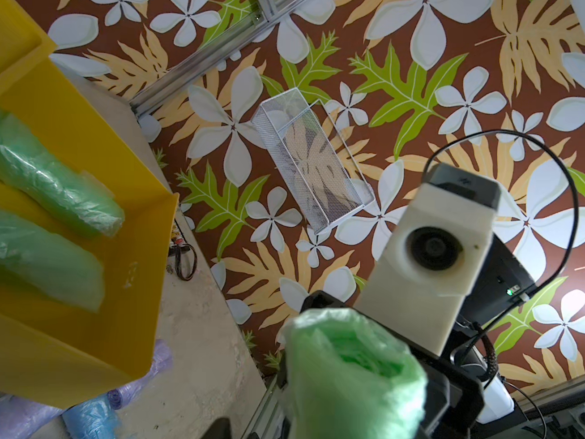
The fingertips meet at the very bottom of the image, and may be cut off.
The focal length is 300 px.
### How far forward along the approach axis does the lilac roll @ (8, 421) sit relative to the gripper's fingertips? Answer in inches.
4.3in.

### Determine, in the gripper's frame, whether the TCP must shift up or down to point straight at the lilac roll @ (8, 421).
Down.

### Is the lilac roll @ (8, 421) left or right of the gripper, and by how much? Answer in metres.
Left by 0.261m.

